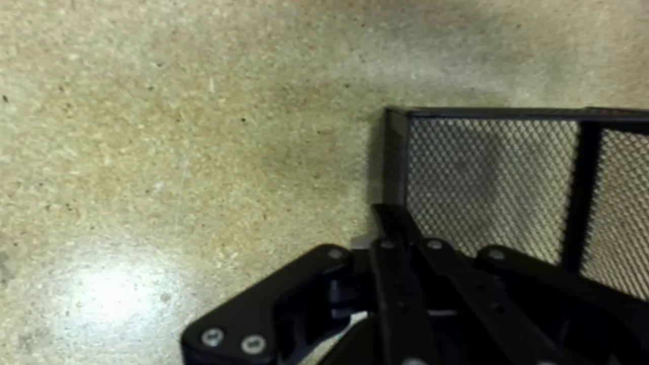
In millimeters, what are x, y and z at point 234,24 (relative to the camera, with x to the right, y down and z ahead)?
(-39, -68, 158)

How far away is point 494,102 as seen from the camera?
20.8 centimetres

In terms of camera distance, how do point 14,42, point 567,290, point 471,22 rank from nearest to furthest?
point 567,290, point 14,42, point 471,22

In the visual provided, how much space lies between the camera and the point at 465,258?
12.3 centimetres

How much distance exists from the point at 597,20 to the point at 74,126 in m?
0.28

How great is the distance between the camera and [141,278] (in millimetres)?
174

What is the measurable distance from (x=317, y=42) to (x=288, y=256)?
10.6cm

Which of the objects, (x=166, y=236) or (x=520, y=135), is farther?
(x=520, y=135)

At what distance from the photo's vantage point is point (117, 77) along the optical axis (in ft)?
0.50

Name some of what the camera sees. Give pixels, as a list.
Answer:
- basket (492, 114)

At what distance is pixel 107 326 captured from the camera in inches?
6.87

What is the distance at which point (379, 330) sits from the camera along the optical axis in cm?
8.2

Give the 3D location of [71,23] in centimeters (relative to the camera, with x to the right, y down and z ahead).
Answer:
(-9.7, -6.2, 14.3)

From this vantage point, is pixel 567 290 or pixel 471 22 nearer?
pixel 567 290

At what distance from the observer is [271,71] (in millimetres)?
168

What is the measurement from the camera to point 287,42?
6.56 inches

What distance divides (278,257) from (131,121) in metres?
0.09

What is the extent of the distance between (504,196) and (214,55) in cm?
17.8
